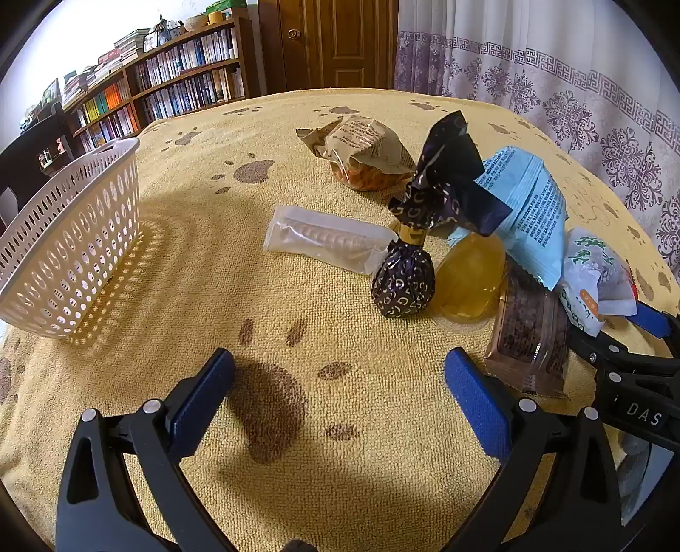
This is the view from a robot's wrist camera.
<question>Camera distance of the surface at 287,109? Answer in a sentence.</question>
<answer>The surface at 287,109 appears at a camera distance of 32.9 cm.</answer>
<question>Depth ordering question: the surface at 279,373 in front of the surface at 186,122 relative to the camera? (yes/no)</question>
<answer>Yes</answer>
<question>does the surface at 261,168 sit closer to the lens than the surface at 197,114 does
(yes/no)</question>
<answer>Yes</answer>
